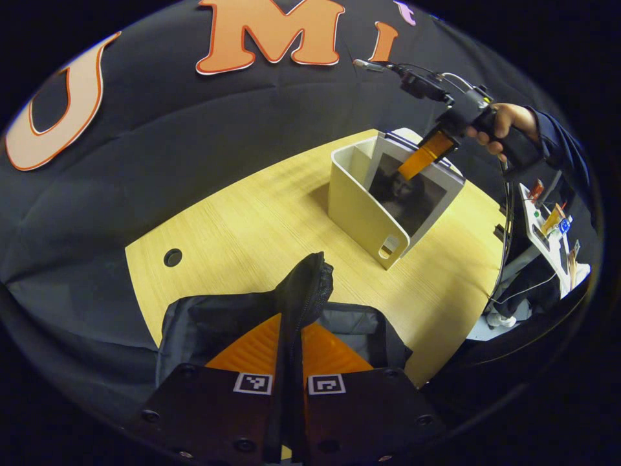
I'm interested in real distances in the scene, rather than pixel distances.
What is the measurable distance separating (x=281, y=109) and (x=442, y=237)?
0.60 meters

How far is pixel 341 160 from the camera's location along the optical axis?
1.404 feet

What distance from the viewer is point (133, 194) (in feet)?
1.17

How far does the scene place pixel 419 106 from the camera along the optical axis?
2.874ft

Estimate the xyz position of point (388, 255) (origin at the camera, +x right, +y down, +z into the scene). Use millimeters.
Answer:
(181, 57, 451)

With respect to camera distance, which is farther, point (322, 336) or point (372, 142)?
point (372, 142)

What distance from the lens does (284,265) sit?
45.1 centimetres

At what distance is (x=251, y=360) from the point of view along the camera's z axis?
0.08m

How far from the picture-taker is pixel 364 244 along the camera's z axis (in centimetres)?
47.7

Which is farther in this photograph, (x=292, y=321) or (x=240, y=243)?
(x=240, y=243)

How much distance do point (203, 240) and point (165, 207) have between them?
0.530ft

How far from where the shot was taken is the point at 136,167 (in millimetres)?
314

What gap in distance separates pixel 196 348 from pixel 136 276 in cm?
31.1

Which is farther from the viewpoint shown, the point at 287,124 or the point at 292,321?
the point at 287,124

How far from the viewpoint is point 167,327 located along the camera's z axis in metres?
0.27

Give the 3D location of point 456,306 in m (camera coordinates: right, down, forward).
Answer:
(0.375, 0.202, 0.395)

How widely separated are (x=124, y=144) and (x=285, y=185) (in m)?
0.47
